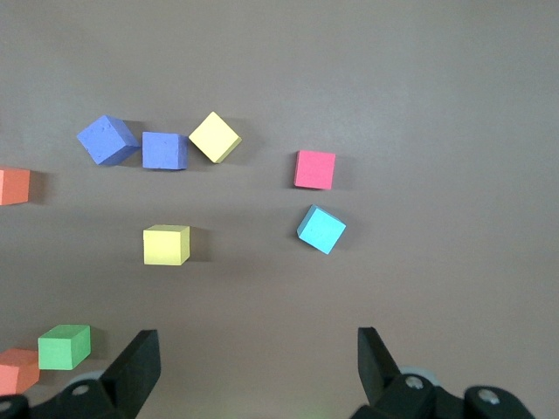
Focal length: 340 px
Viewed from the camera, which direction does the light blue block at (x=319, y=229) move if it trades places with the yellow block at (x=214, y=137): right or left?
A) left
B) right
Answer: A
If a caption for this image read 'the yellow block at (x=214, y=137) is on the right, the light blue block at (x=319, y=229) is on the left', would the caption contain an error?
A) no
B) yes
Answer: B
